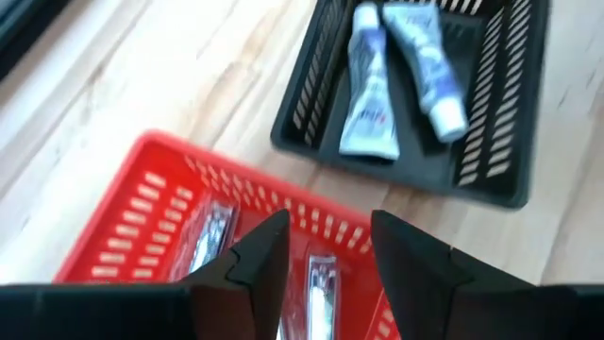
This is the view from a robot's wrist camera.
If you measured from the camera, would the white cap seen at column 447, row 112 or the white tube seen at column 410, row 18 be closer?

the white cap

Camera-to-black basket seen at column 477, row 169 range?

6.3in

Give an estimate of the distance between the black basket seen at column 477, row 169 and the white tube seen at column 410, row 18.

4.2in

